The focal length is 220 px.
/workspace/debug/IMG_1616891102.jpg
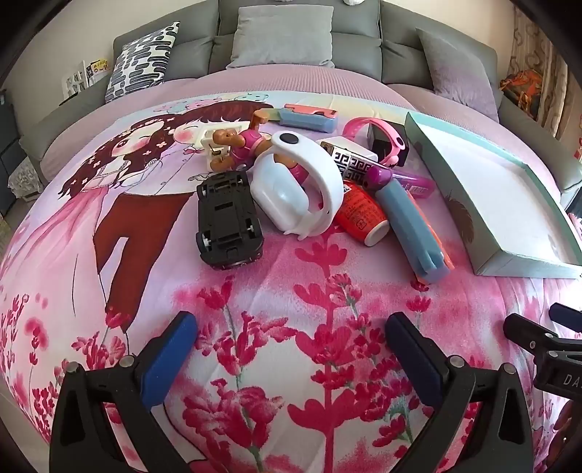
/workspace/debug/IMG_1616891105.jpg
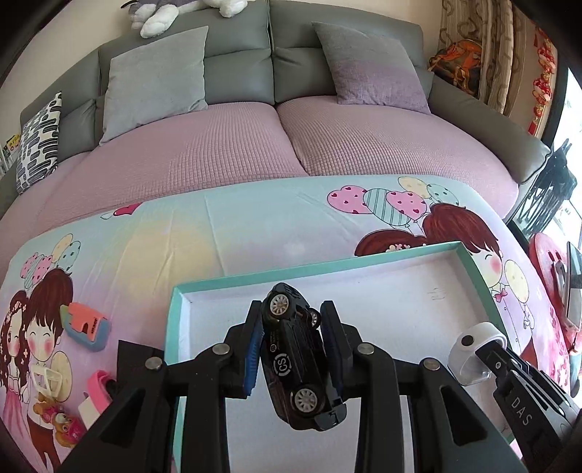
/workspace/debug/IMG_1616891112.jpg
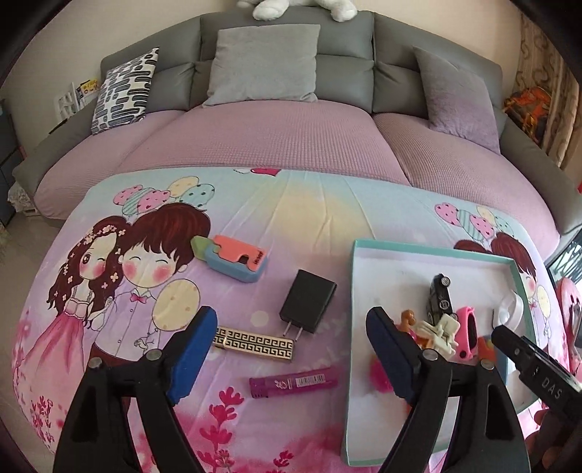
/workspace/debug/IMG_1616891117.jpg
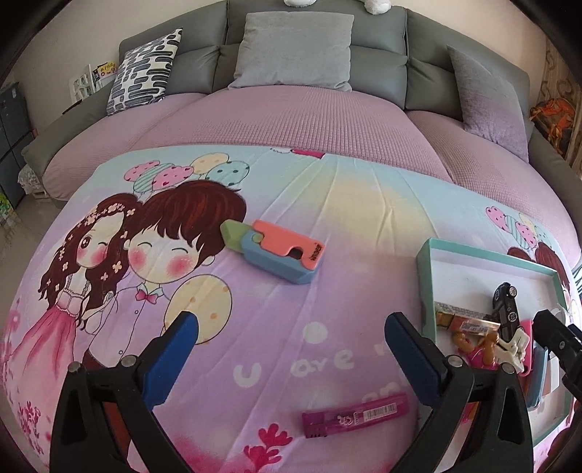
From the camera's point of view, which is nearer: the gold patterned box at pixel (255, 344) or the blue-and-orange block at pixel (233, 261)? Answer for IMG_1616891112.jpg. gold patterned box
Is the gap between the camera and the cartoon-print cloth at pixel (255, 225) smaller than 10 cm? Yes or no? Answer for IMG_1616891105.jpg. no
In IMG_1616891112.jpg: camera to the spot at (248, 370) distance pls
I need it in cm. 18.9
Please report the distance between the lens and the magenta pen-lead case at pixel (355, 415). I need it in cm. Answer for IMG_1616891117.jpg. 11.9
